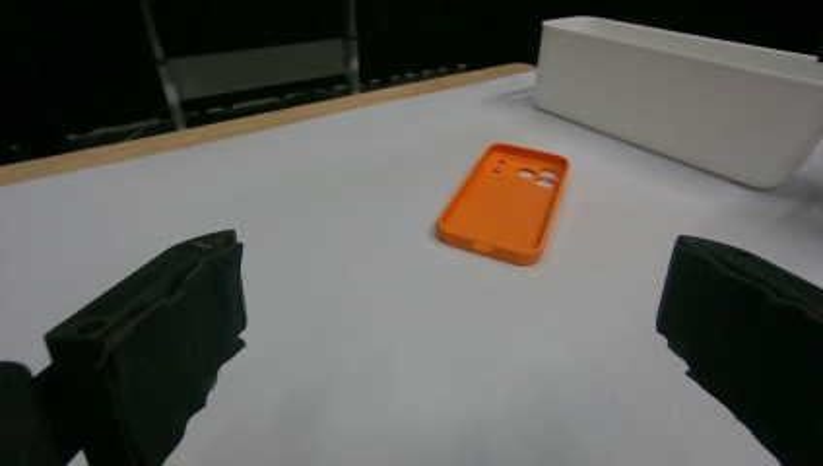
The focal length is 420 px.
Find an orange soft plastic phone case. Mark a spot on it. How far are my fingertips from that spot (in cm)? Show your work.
Where the fingertips would meet: at (447, 261), depth ≈ 11.4 cm
Orange soft plastic phone case: at (495, 218), depth ≈ 31.7 cm
Ahead = object depth - fingertip depth = 31.7 - 11.4 = 20.3 cm
Right of the fingertips ≈ 5.4 cm
Down from the fingertips ≈ -1.9 cm
Straight-line distance = √(ahead² + right² + down²) = √(20.3² + 5.4² + (-1.9)²) = 21.1 cm
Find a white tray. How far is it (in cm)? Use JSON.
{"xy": [713, 101], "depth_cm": 36.3}
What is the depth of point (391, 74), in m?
2.50
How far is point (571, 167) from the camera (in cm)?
39.1
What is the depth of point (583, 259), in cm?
28.4
